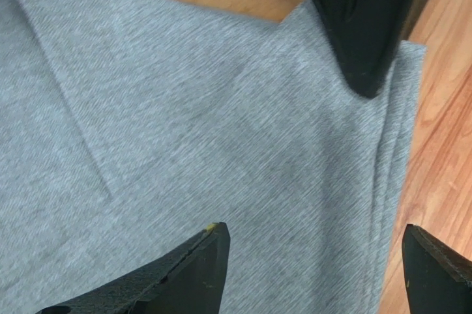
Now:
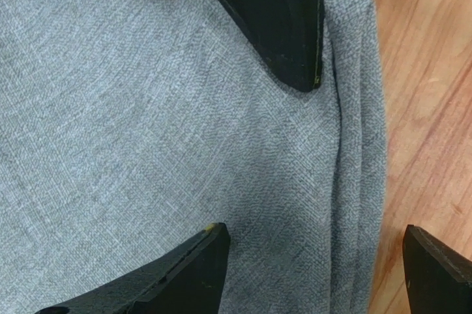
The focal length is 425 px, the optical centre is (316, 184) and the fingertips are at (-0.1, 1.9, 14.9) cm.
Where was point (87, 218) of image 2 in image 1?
[164, 177]
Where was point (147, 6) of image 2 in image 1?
[243, 22]
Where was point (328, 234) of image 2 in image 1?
[364, 203]
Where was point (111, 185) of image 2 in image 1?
[190, 152]
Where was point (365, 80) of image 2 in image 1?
[409, 95]
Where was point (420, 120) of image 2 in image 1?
[427, 122]
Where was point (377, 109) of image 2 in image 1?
[412, 114]
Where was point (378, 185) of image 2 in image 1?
[402, 167]
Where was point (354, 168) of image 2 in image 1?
[390, 152]
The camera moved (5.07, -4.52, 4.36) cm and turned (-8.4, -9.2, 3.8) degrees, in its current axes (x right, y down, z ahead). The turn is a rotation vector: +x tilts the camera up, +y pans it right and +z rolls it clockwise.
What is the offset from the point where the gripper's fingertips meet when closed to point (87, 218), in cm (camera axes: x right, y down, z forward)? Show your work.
Match in image 1: (164, 177)
Lens distortion: small
With the camera's turn undone = (164, 177) rotated by (8.4, 9.2, -3.8) degrees = (234, 123)
Shift in x = 234 - 87 = 147 px
Pixels from centre = 234 - 316 = -82 px
Depth = (focal length * move right - pixels from centre * move ahead) / shift = (425 * 5.07 - (-82) * 4.36) / 147 = (2154.75 - (-357.52)) / 147 = 2512.27 / 147 = 17.1 cm
Right of the camera = (x - centre x) * depth / focal length = (87 - 316) * 17.1 / 425 = -9.2 cm
Down from the camera = (y - centre y) * depth / focal length = (218 - 184) * 17.1 / 425 = 1.4 cm
From the fingertips = (right, down, depth) - fingertips = (-9.2, 1.4, 17.1) - (-0.1, 1.9, 14.9) = (-9.1, -0.5, 2.2) cm
Would closing now pinch that exact spot? no
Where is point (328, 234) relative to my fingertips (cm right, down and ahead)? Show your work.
Match in image 1: (364, 203)
Lens distortion: small
With the camera's turn undone = (364, 203) rotated by (8.4, 9.2, -3.8) degrees = (435, 134)
Shift in x = 435 - 328 = 107 px
Pixels from centre = 435 - 316 = 119 px
Depth = (focal length * move right - pixels from centre * move ahead) / shift = (425 * 5.07 - 119 * 4.36) / 107 = (2154.75 - 518.84) / 107 = 1635.91 / 107 = 15.3 cm
Right of the camera = (x - centre x) * depth / focal length = (328 - 316) * 15.3 / 425 = 0.4 cm
Down from the camera = (y - centre y) * depth / focal length = (234 - 184) * 15.3 / 425 = 1.8 cm
From the fingertips = (right, down, depth) - fingertips = (0.4, 1.8, 15.3) - (-0.1, 1.9, 14.9) = (0.5, -0.1, 0.4) cm
Would closing now pinch that exact spot? yes
